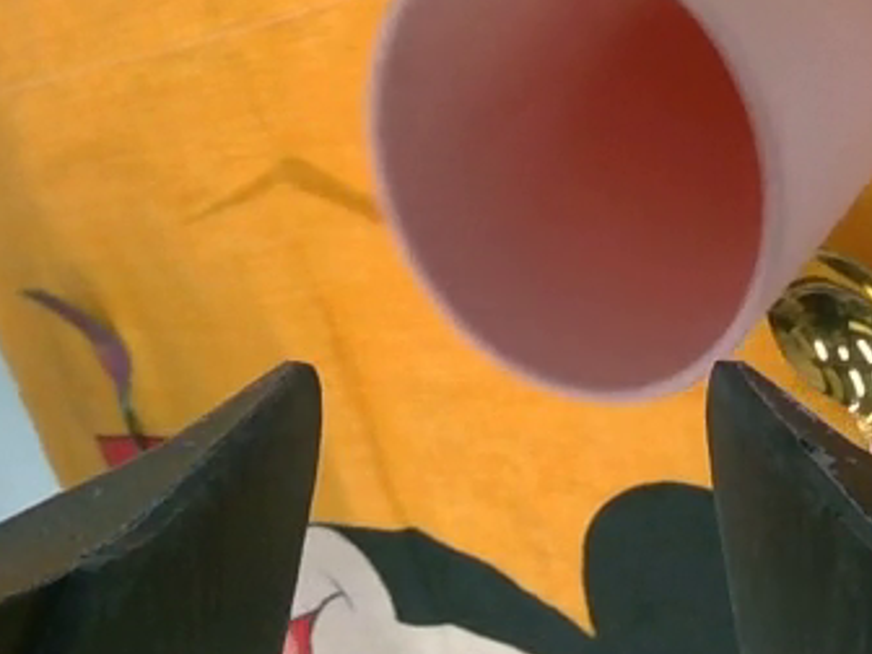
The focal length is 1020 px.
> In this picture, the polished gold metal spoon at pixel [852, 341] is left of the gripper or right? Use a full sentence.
From the hand's current position, the polished gold metal spoon at pixel [852, 341] is to the right.
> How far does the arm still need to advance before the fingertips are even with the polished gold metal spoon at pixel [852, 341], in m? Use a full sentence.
Moving straight along its axis, the tool tip reaches the level of the polished gold metal spoon at pixel [852, 341] after 0.075 metres.
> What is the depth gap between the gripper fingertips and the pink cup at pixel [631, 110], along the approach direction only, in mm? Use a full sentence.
The axial distance from the jaws to the pink cup at pixel [631, 110] is 96 millimetres.
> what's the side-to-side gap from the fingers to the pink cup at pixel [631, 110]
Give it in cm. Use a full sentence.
For the fingers to line up with the pink cup at pixel [631, 110], the hand should shift 2.6 centimetres to the right.
